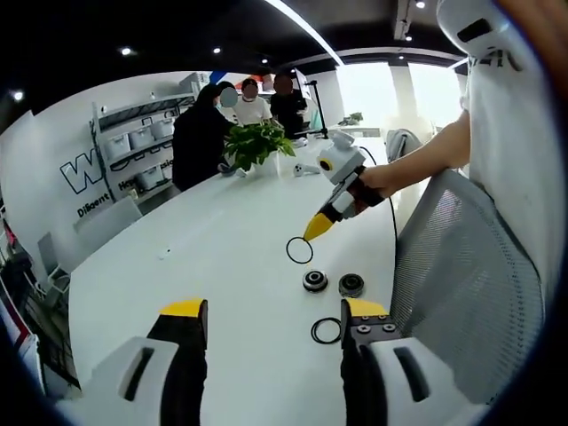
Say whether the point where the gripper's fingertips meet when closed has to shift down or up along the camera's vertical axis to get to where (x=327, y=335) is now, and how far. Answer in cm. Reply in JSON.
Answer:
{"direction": "down", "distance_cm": 11.0}

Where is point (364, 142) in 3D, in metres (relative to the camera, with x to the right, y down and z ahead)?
(0.735, -0.640, 1.430)

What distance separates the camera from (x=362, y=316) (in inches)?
3.21

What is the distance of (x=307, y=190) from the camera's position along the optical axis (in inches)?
27.46

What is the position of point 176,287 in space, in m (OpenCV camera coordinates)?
(-0.237, 0.163, 0.360)

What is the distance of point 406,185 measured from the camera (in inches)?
11.11

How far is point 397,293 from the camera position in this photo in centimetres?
26.1

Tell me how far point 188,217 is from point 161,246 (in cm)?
19.3

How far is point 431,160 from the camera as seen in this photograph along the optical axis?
0.244m

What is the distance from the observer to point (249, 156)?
89.2 centimetres

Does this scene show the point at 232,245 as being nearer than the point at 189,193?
Yes

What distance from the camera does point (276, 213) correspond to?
0.584m

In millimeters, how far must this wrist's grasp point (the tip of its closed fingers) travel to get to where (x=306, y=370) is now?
156

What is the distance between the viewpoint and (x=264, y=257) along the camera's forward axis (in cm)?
40.6

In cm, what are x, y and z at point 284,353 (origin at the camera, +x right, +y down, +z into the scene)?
(0.6, 18.9, 20.7)

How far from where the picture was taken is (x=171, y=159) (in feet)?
8.206

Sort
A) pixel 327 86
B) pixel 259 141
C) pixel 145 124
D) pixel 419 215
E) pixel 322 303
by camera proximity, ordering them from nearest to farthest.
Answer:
pixel 322 303 < pixel 419 215 < pixel 259 141 < pixel 145 124 < pixel 327 86

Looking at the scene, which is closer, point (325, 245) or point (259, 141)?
point (325, 245)

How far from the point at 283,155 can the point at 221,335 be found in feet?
4.361

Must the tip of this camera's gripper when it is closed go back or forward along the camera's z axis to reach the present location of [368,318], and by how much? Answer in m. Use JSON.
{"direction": "back", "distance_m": 0.036}

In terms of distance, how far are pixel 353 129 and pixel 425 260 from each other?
3707mm

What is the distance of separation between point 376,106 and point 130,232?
5.866 metres

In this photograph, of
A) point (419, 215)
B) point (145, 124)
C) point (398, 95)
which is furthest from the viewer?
point (398, 95)

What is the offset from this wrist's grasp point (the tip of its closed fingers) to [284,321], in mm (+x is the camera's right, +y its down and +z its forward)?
(3, 104, 140)

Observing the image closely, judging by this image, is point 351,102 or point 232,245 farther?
point 351,102

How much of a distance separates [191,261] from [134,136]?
207.9 centimetres

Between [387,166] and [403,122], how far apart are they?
555.0cm
